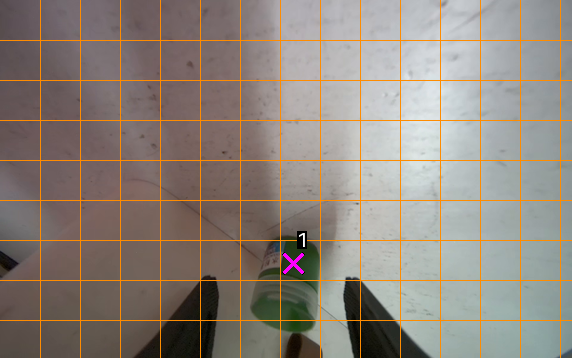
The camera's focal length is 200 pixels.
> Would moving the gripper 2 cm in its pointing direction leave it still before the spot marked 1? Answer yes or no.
no
